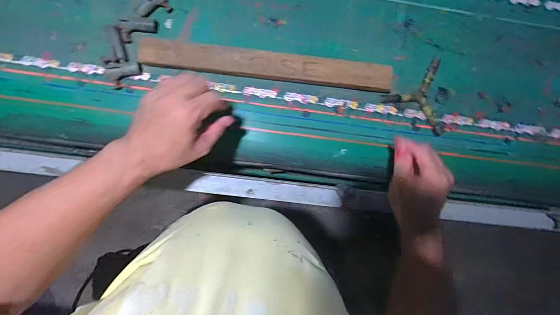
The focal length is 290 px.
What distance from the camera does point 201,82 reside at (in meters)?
0.375

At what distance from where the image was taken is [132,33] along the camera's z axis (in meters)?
0.507

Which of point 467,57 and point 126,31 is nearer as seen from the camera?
point 126,31

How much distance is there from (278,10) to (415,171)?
0.367 metres

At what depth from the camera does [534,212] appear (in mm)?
636

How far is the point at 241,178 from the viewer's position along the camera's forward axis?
0.535 meters

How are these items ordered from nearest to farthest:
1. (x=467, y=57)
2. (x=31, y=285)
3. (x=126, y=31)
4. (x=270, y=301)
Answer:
(x=270, y=301), (x=31, y=285), (x=126, y=31), (x=467, y=57)

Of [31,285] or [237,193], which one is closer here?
[31,285]

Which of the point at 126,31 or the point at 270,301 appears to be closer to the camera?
the point at 270,301

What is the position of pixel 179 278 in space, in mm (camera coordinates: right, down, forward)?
(-94, 113, 273)

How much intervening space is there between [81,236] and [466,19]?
0.726 meters

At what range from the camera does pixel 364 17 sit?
1.804 feet

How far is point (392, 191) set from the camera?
428 mm

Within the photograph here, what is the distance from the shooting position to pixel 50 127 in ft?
1.712

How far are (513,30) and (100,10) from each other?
0.766 m

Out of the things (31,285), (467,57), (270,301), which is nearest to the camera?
(270,301)

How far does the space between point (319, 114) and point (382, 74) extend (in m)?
0.129

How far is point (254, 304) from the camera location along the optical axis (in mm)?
265

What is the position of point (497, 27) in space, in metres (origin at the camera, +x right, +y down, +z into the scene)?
(0.420, -0.251, 0.564)

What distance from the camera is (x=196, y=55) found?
492 mm

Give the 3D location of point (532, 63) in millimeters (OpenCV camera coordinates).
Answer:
(497, -184, 575)

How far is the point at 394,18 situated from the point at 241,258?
1.682ft

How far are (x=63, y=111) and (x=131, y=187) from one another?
0.886ft
